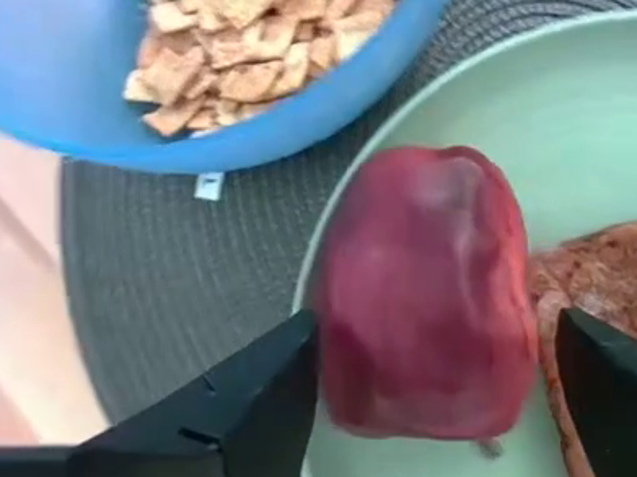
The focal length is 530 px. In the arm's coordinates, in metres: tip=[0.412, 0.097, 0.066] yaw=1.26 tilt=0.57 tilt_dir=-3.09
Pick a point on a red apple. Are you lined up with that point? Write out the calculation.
Red apple: pixel (421, 310)
Spot straight below the gripper: (455, 343)
Offset right in the picture ≈ -0.008 m
Offset up in the picture ≈ 0.007 m
Picture right, in the arm's axes = (cos(yaw), sin(yaw)) = (cos(1.26), sin(1.26)) = (0.306, 0.952)
Picture up, in the arm's axes = (-sin(yaw), cos(yaw)) = (-0.952, 0.306)
Move = offset right · picture right + offset up · picture up = -0.008 · (0.306, 0.952) + 0.007 · (-0.952, 0.306) = (-0.009, -0.005) m
Goal = tip + move = (0.412, 0.097) + (-0.009, -0.005) = (0.403, 0.092) m
Distance to move = √((-0.009)² + (-0.005)²) = 0.010 m
Lined up (within 0.02 m)? 0.010 < 0.02, so yes
